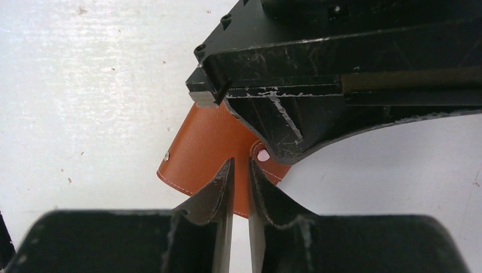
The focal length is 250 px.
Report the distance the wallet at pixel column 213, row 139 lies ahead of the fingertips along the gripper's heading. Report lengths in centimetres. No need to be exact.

approx. 2 cm

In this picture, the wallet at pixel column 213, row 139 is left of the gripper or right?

left

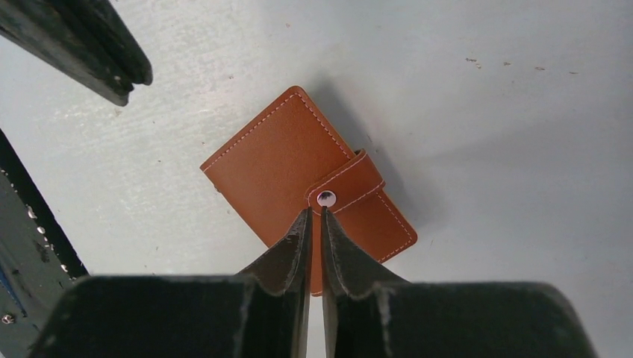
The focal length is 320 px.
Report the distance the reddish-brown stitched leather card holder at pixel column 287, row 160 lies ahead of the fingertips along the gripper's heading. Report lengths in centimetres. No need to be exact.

approx. 3 cm

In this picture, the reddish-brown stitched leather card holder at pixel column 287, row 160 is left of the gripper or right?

left

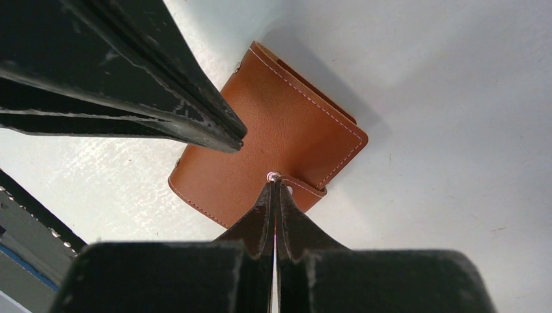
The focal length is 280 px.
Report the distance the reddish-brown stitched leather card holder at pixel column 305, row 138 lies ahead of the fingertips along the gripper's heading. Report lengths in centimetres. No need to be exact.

approx. 2 cm

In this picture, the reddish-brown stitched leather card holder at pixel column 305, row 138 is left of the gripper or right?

right

